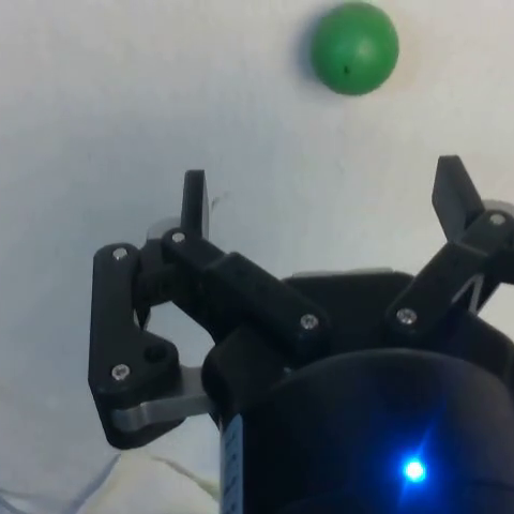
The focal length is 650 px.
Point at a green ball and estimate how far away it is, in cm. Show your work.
Pixel: (356, 48)
Edge pixels: (308, 49), (398, 49)
Size in the image = 398 - 308 = 90 px
Real size: about 4.4 cm
Depth = focal length * real size / size in the image = 650 * 4.4 / 90 = 31.8 cm
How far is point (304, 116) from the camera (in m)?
0.374
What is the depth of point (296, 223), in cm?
42.2
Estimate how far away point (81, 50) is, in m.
0.358
